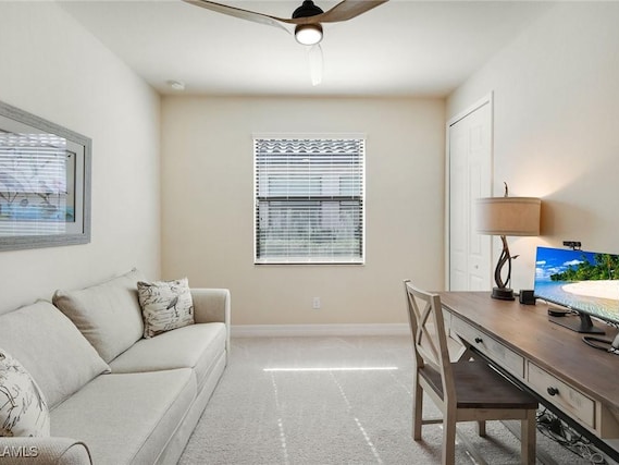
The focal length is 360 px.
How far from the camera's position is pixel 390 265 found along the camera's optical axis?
3.97 m

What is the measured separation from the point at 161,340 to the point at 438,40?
2926mm

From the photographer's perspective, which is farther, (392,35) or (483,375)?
(392,35)

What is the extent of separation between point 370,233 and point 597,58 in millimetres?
2390

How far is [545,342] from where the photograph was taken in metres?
1.53

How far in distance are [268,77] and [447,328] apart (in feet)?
8.63

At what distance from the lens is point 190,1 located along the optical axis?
5.03ft

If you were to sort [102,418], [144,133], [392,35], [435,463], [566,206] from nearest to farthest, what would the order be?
[102,418] < [435,463] < [566,206] < [392,35] < [144,133]

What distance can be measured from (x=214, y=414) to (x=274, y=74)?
2786mm

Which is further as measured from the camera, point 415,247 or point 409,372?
point 415,247

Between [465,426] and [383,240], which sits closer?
[465,426]

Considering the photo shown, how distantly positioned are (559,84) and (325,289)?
8.81ft

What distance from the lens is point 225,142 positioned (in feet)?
12.8

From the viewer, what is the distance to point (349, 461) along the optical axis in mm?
1871

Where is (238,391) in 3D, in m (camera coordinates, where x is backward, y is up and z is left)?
(-2.65, -1.16, 0.51)

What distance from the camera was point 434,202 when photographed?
3982mm

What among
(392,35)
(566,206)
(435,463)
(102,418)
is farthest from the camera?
(392,35)

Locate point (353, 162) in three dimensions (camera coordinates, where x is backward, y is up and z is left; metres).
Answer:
(-3.98, 0.76, -0.48)

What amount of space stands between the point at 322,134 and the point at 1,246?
9.56 ft

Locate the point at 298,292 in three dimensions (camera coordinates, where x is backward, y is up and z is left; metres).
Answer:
(-3.96, -0.65, 0.12)

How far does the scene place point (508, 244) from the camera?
279 centimetres

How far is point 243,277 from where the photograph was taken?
12.9ft

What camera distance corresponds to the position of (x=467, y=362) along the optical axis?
2.00m
